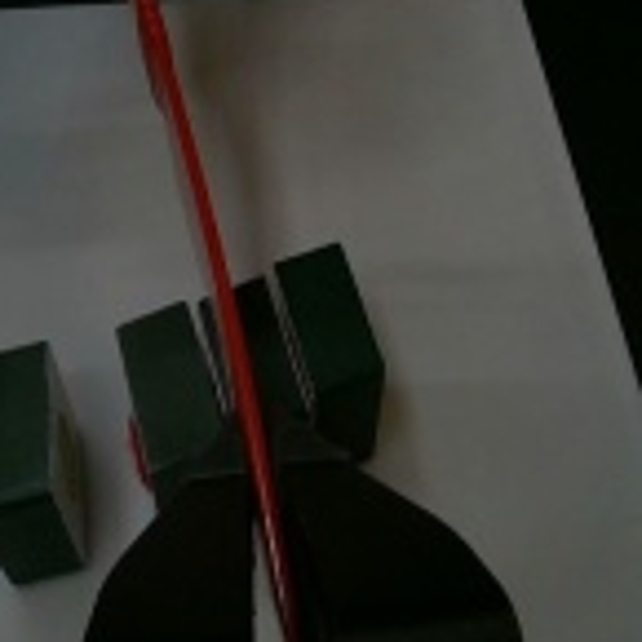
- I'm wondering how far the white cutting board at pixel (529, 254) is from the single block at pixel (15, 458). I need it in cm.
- 16.0 cm
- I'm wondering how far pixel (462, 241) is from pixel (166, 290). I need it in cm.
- 9.6 cm
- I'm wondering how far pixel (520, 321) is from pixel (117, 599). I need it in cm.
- 16.1 cm
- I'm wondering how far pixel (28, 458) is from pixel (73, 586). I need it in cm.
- 3.5 cm
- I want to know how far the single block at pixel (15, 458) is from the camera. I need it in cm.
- 15.0 cm
